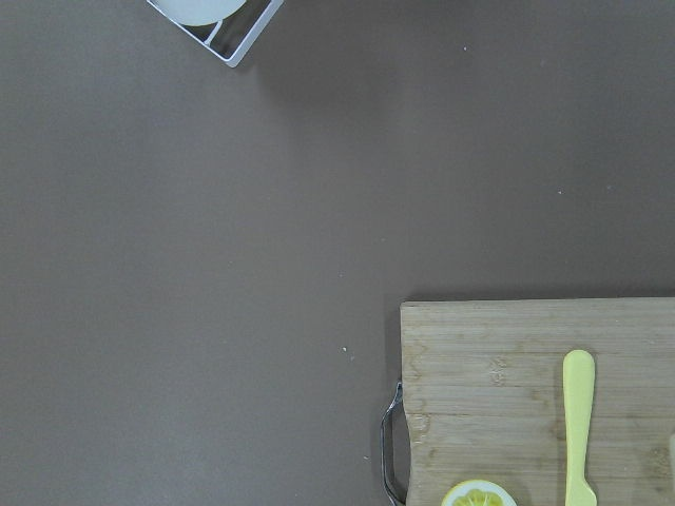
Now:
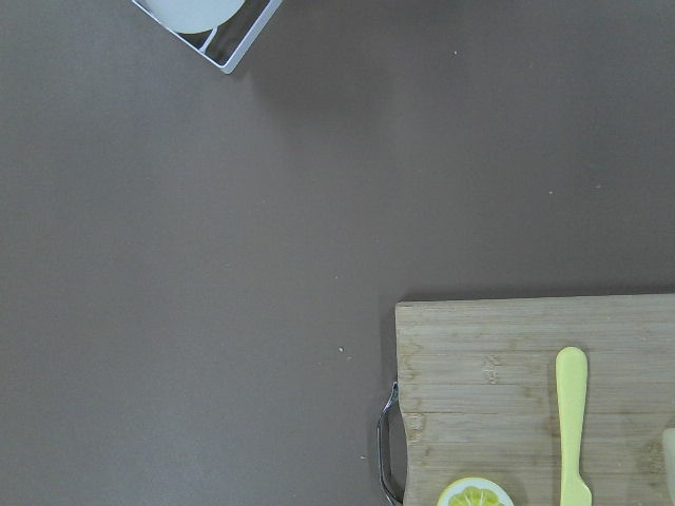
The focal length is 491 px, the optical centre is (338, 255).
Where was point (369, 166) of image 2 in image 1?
[376, 163]
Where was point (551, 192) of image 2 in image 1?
[560, 192]
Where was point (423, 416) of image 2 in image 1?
[427, 418]
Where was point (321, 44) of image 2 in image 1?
[328, 38]
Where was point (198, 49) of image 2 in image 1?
[203, 41]
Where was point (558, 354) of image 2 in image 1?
[565, 357]
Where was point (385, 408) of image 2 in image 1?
[389, 409]
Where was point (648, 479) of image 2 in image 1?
[654, 483]
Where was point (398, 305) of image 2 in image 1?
[403, 305]
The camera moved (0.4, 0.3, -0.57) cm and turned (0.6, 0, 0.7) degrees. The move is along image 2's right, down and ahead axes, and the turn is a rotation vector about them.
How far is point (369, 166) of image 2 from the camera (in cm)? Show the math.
Match in image 1: (376, 163)
Lens distortion: small
Corrected for the turn = (376, 163) rotated by (-0.6, 0, -0.7) degrees = (375, 168)
Disparity in x = 375 - 369 = 6 px, too small to triangulate
Depth by eye ≈ 40.3 cm
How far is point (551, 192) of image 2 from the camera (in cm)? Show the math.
Match in image 1: (560, 192)
Lens distortion: small
Corrected for the turn = (560, 192) rotated by (-0.6, 0, -0.7) degrees = (559, 195)
Disparity in x = 559 - 551 = 8 px, too small to triangulate
Depth by eye ≈ 38.5 cm
